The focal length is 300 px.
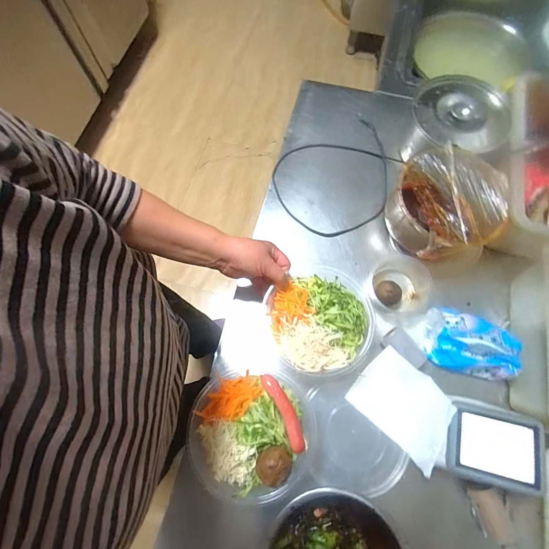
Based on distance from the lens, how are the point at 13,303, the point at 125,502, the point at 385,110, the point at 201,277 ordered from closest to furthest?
the point at 13,303
the point at 125,502
the point at 385,110
the point at 201,277

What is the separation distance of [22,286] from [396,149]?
653 millimetres

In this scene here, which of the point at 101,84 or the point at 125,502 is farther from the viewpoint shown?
the point at 101,84

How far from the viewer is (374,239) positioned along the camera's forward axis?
572mm

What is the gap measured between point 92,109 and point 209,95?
71.3 cm

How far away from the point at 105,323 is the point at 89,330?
1.3 centimetres

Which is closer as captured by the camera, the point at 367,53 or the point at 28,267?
the point at 28,267

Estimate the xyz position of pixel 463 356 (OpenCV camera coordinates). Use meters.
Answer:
(0.291, 0.126, 0.466)

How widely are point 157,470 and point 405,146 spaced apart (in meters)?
0.670

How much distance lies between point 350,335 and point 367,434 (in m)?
0.154

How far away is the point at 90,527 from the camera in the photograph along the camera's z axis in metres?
0.204

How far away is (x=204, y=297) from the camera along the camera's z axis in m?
1.392

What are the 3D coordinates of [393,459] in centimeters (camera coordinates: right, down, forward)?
(17.4, 27.0, 44.0)

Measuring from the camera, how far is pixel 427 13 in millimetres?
985

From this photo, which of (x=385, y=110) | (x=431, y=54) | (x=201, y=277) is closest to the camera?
(x=385, y=110)

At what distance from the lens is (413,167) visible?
498 mm

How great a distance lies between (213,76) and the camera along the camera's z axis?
2090 millimetres

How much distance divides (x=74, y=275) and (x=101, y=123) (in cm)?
197.4

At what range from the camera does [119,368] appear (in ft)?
0.726

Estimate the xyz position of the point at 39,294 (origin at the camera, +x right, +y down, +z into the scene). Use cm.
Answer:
(-13.9, 1.2, 17.9)

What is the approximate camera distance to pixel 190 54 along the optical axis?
213.2cm

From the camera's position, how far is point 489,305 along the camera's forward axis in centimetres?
53.7

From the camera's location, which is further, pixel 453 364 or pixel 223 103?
pixel 223 103
